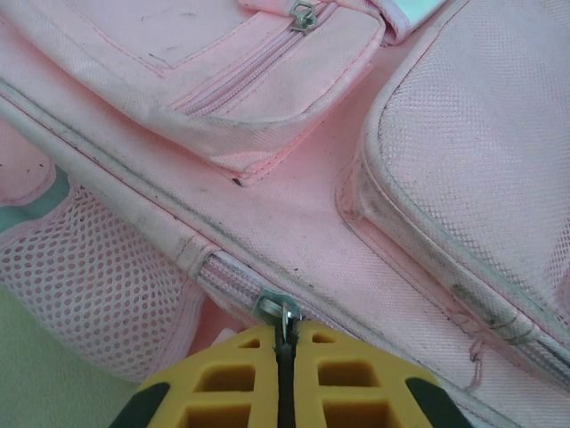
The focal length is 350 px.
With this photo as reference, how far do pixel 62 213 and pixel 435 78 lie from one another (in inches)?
6.12

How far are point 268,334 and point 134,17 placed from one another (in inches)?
5.83

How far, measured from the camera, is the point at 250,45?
14.7cm

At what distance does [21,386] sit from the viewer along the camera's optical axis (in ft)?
0.497

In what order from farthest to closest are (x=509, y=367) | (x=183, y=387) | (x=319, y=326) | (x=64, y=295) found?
(x=64, y=295) → (x=509, y=367) → (x=319, y=326) → (x=183, y=387)

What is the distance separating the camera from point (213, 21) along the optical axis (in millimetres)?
157

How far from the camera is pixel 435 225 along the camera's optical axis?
102mm

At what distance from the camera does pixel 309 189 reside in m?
0.122

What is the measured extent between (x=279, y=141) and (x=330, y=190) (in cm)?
2.5

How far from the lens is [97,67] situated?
120mm

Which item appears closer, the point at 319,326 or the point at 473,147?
the point at 319,326

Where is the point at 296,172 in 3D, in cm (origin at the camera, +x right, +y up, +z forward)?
(0.5, 1.4, 12.5)

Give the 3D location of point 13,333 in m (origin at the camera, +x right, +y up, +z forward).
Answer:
(-0.125, -0.057, 0.161)

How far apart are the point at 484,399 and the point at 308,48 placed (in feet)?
0.467

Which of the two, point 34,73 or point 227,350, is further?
point 34,73

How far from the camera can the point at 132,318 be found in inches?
4.98

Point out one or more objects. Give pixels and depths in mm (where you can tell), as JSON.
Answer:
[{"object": "zip", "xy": [227, 278], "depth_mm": 99}, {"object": "mesh pocket", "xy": [98, 294]}]

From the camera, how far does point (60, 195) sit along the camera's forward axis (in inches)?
5.61
